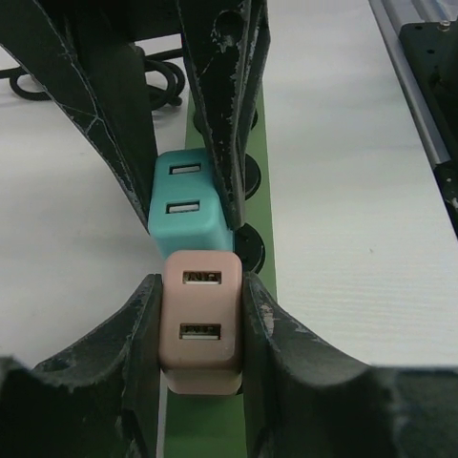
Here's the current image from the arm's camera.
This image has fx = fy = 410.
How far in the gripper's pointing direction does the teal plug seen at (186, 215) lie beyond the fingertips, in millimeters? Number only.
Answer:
14
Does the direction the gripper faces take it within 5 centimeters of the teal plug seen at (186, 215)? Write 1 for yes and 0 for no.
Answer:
1
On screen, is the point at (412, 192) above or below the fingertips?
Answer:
above
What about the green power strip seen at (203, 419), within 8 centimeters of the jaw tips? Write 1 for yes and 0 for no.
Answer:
1
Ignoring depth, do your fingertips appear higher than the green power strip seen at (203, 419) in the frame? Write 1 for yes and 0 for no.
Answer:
1
